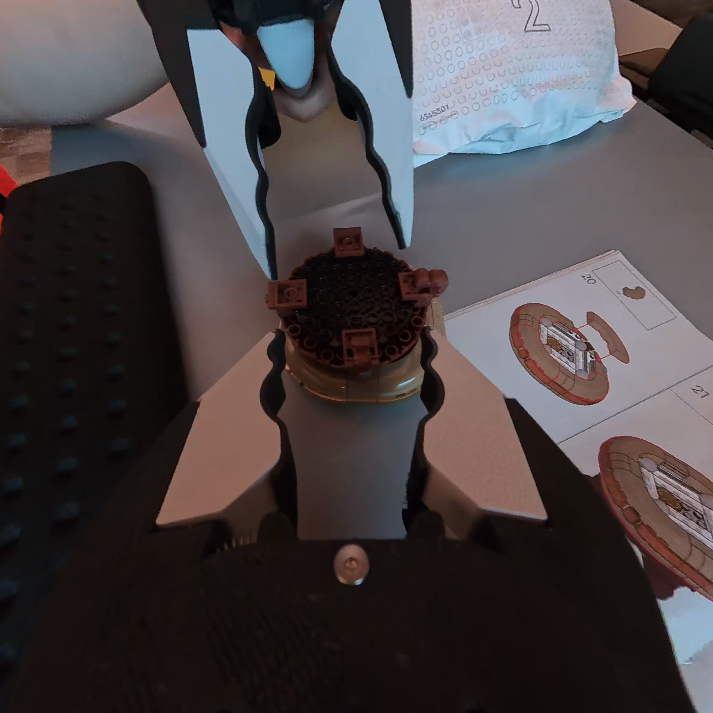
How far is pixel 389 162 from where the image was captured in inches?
5.64

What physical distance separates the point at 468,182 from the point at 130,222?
0.270 m

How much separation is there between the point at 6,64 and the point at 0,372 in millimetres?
252

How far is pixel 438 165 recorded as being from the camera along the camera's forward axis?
0.895 feet

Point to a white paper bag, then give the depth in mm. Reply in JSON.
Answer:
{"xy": [513, 77], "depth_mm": 238}

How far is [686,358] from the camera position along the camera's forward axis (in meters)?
0.191

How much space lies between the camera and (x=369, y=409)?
176 mm

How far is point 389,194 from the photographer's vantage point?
0.148 metres

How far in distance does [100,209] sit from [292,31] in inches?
7.03

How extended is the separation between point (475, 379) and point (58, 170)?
0.385 meters

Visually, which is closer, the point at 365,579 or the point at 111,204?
the point at 365,579

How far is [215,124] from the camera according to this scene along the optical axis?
13.3 centimetres

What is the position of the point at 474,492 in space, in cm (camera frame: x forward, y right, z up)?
(6.5, 2.6, -3.0)

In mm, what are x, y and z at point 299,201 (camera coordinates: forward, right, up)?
(252, -48, 131)

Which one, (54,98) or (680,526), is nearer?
(680,526)

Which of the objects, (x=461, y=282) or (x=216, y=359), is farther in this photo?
(x=461, y=282)

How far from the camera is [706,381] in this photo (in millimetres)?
183

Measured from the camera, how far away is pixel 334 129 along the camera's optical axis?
0.295m
